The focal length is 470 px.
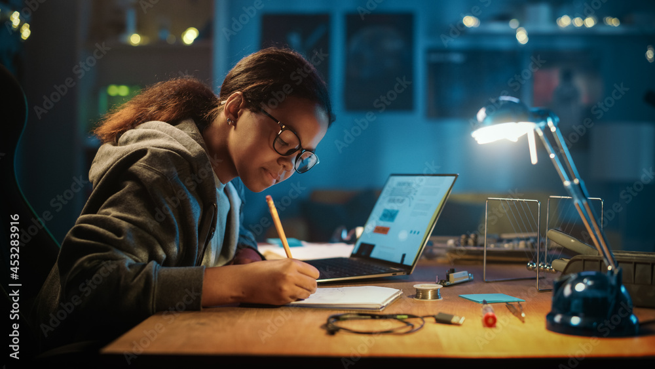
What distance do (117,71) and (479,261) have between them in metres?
2.80

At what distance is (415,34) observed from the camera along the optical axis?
140 inches

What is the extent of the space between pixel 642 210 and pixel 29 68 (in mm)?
4451

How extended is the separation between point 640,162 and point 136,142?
130 inches

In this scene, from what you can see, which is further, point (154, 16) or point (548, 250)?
point (154, 16)

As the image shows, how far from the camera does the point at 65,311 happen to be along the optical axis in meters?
0.85

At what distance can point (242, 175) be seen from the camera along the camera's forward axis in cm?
115

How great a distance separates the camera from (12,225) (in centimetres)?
103

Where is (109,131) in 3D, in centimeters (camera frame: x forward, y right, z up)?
(112, -52, 13)

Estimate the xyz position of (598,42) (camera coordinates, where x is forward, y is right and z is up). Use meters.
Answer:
(3.54, 2.04, 1.07)

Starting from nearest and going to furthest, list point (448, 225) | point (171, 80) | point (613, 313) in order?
point (613, 313), point (171, 80), point (448, 225)

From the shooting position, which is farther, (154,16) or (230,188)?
(154,16)

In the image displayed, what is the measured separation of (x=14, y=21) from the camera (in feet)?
9.39

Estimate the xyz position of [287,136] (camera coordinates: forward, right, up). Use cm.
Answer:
(107, -9, 11)

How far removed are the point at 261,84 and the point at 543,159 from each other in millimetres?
3008

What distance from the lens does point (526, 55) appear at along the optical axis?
351 cm

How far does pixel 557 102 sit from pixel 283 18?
7.10 ft

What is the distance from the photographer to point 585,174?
139 inches

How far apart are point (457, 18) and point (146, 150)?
10.5ft

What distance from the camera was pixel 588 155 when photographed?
3518 mm

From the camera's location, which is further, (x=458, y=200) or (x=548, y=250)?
(x=458, y=200)

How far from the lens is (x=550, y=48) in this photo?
3.52 metres

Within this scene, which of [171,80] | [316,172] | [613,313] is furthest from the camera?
[316,172]
